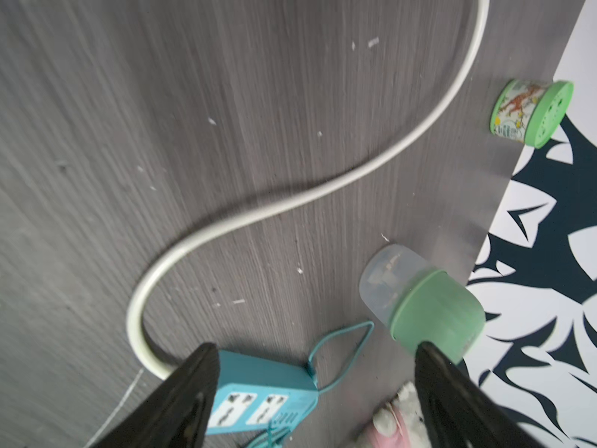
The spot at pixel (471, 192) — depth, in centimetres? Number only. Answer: 36.3
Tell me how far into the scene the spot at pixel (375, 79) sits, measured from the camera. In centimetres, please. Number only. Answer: 17.6
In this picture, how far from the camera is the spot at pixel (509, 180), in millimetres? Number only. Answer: 431
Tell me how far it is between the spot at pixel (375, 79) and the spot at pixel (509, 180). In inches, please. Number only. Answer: 16.3
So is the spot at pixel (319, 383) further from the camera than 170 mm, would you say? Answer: Yes
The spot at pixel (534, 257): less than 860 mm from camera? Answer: Yes
